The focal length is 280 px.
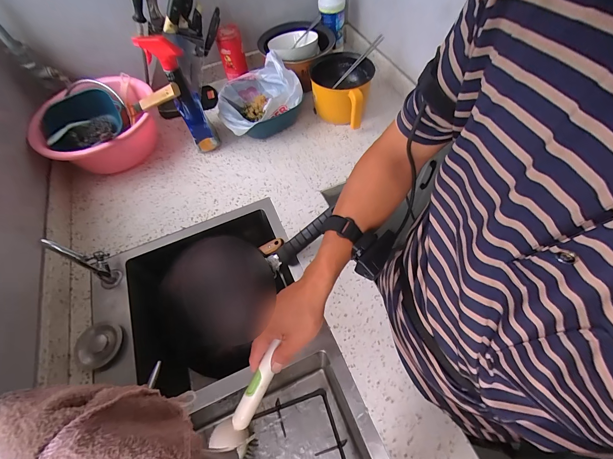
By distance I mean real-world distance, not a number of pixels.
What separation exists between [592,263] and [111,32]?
1034mm

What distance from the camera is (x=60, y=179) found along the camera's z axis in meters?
0.695

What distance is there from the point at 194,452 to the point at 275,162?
2.085ft

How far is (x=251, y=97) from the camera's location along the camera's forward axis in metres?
0.819

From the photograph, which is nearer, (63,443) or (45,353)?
(63,443)

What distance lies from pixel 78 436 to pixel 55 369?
45.2 centimetres

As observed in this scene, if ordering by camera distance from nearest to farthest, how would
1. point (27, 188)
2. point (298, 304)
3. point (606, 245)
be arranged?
point (606, 245), point (298, 304), point (27, 188)

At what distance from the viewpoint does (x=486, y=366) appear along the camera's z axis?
0.279m

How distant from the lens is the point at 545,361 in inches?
8.55

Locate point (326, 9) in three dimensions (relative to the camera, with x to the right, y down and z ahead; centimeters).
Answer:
(5.9, -65.4, 84.2)

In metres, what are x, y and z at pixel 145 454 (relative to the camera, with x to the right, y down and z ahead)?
(-0.106, 0.148, 0.186)

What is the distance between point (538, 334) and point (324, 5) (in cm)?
96.2

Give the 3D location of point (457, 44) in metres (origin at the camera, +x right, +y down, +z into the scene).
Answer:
(0.140, -0.171, 0.262)

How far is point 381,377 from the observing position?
48.4cm

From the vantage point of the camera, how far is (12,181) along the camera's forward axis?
23.21 inches

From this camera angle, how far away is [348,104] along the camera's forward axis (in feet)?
2.444

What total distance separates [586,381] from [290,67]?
0.829m

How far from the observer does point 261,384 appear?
15.91 inches

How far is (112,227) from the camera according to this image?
667 mm

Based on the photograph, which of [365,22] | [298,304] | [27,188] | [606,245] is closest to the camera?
[606,245]

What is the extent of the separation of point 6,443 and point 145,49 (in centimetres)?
65.9

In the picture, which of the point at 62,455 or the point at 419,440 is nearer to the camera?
the point at 62,455

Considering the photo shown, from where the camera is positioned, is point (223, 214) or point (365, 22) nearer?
point (223, 214)
